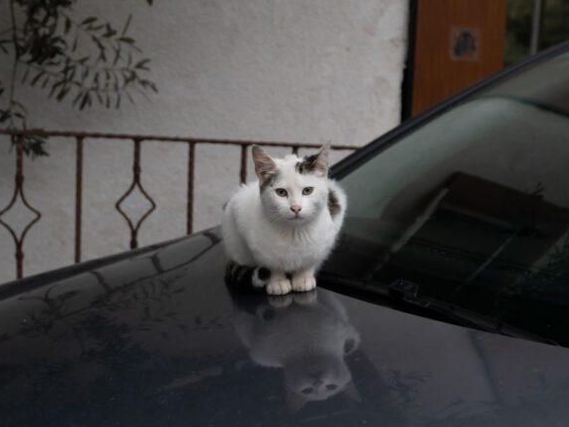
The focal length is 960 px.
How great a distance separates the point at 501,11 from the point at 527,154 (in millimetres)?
2560

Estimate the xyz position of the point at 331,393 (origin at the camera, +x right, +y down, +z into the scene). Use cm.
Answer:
(7, 26, 140)

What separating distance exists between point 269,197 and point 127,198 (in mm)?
2653

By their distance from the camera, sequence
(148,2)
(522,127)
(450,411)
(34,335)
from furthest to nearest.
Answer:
1. (148,2)
2. (522,127)
3. (34,335)
4. (450,411)

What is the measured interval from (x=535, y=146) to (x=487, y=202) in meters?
0.20

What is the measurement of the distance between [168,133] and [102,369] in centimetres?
289

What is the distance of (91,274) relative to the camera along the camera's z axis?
6.78 feet

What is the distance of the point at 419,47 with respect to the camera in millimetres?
4441

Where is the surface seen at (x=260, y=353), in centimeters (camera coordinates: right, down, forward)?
(-4, 23, 155)

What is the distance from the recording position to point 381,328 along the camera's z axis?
5.35 feet

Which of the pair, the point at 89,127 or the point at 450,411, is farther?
the point at 89,127

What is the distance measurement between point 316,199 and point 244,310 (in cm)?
25

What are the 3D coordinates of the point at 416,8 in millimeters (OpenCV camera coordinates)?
(603, -938, 4402)

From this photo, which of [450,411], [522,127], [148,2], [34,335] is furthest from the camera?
[148,2]

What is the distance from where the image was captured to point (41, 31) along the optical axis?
4114mm

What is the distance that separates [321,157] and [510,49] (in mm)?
10638

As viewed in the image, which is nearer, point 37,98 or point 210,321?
point 210,321

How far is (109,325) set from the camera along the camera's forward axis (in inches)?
67.4

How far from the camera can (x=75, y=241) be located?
13.4 feet

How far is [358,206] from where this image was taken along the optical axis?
2.22 m

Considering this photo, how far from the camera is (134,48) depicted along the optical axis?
425 centimetres

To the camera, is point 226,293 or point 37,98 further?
point 37,98

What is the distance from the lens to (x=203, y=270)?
6.61ft
